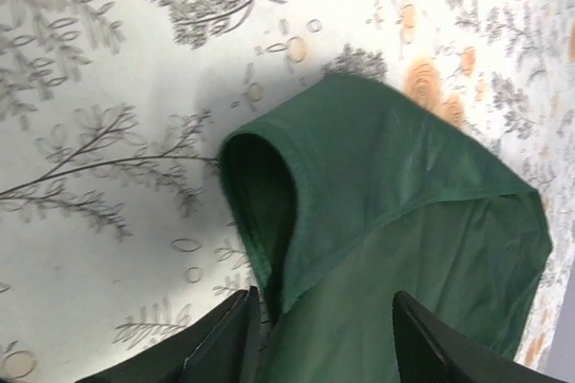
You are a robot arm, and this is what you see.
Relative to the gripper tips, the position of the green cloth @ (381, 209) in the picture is higher.
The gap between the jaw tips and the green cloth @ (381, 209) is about 72 millimeters.
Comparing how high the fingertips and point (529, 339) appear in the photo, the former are higher.
